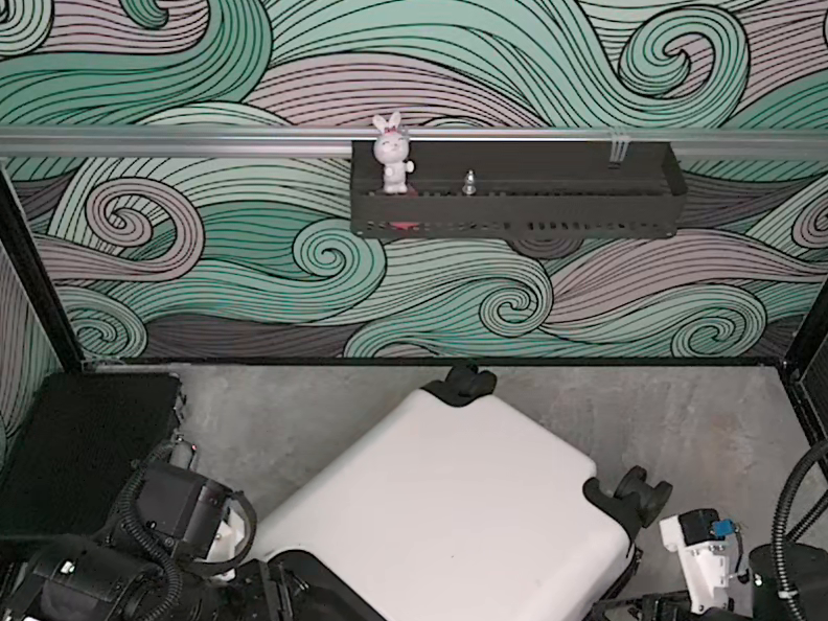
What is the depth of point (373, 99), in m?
0.947
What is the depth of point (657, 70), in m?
0.919
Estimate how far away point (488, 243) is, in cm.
115.6
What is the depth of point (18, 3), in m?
0.858
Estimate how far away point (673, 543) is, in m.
0.704
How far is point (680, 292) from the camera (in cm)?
117.9
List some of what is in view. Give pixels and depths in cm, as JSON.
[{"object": "white pink bunny figurine", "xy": [391, 143], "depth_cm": 90.1}]
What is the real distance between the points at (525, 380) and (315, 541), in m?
0.549
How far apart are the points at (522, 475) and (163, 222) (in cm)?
63.6
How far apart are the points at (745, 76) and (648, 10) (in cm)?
15.3
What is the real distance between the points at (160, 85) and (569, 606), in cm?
77.6
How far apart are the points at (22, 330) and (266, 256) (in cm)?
37.6
